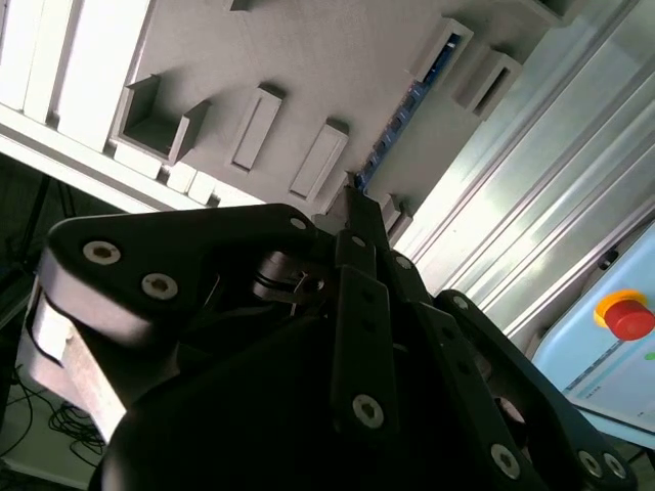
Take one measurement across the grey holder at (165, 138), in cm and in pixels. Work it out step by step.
True size ≈ 4.7 cm
Opposite edges: (121, 99), (197, 136)
Size in pixels = √((197 − 121)² + (136 − 99)²) = 85 px
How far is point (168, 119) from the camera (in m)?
0.266
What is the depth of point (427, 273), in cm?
33.2
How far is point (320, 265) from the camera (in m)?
0.113
